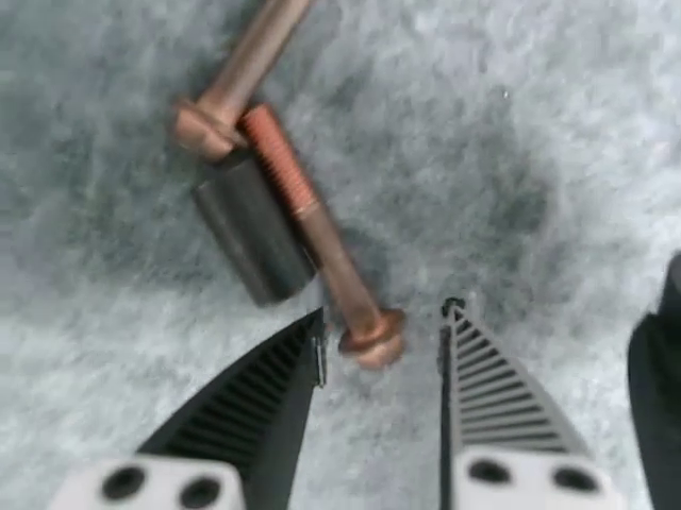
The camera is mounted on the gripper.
(1) the depth at point 631,88?
(A) 387 millimetres
(B) 138 millimetres
(C) 231 millimetres
Solution: B
(2) Quick check: how far is point 593,258 from point 336,426?
(A) 93 millimetres
(B) 16 millimetres
(C) 28 millimetres
(D) 51 millimetres
Solution: A
(3) Guess how far point 593,258 is from the lens.
(A) 147 millimetres
(B) 298 millimetres
(C) 72 millimetres
Solution: A
